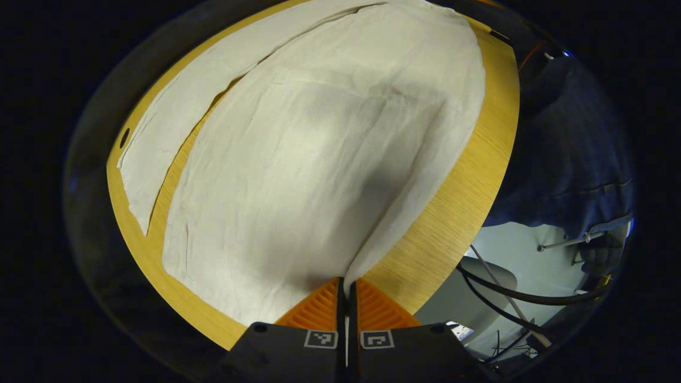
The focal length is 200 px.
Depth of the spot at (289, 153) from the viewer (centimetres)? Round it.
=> 14 cm.
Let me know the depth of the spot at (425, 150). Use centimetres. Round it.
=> 13 cm.
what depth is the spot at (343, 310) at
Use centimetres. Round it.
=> 9 cm.
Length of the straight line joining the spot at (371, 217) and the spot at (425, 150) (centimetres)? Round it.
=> 7 cm.
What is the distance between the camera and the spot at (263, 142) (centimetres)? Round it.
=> 14 cm.
